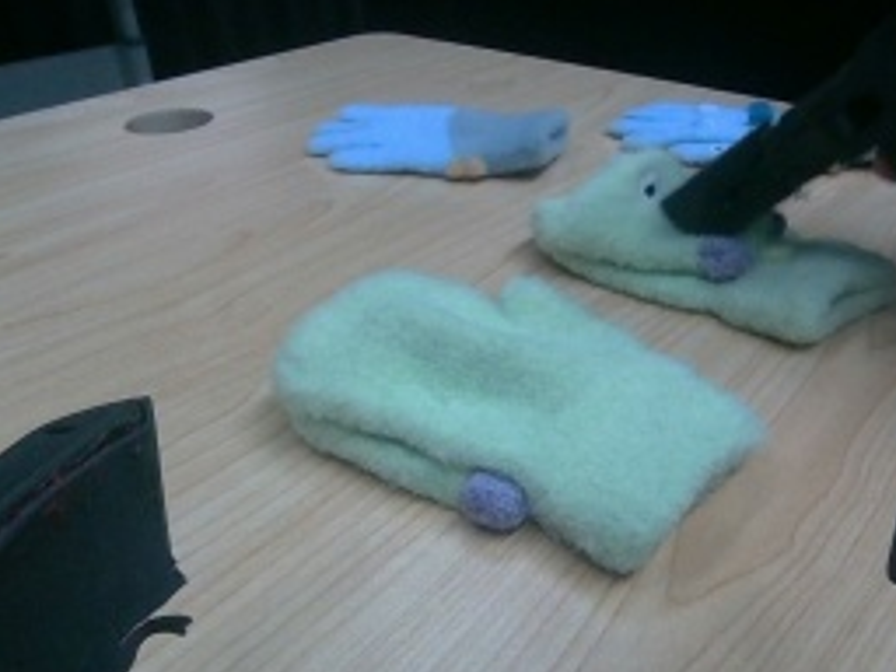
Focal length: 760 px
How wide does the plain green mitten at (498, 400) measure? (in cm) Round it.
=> Around 11 centimetres.
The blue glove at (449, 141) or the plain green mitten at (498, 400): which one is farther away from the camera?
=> The blue glove.
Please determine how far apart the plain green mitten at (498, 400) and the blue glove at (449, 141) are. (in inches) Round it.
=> Around 9 inches.
